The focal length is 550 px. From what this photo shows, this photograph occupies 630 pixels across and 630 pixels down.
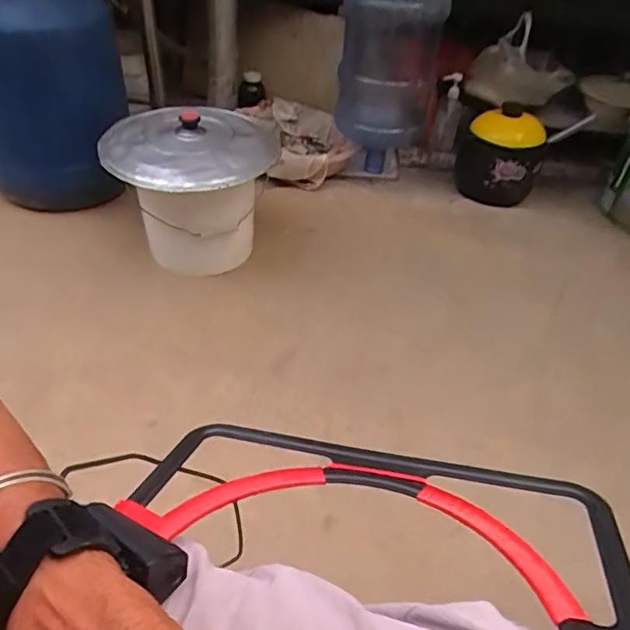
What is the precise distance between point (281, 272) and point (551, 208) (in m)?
0.782

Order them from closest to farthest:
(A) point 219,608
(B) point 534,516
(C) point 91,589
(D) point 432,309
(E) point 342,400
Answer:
(C) point 91,589 < (A) point 219,608 < (B) point 534,516 < (E) point 342,400 < (D) point 432,309

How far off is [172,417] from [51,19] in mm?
864

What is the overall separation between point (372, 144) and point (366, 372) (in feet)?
2.415

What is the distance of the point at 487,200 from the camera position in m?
1.632

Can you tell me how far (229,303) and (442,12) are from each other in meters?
0.969

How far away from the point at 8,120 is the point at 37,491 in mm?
1206

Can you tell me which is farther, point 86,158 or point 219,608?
point 86,158

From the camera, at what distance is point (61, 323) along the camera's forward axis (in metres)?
1.153

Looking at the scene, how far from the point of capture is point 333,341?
3.860ft

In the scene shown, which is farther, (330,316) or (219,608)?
(330,316)

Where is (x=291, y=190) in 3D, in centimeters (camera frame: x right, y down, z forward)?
(-6.9, -35.8, 158.4)

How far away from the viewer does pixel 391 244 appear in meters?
1.350

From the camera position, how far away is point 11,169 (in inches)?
50.56

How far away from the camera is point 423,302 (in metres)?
1.247

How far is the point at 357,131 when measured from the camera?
1.570 metres

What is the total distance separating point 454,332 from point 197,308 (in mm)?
552

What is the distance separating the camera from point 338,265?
53.43 inches

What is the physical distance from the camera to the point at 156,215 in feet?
3.708

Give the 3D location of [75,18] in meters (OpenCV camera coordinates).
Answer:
(-0.503, -0.624, 1.153)

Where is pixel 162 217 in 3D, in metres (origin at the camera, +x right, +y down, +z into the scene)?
(-0.314, -0.201, 1.126)

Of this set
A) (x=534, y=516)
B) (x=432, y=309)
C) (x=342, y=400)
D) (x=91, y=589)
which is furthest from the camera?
(x=432, y=309)

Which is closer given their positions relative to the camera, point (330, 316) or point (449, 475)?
point (449, 475)
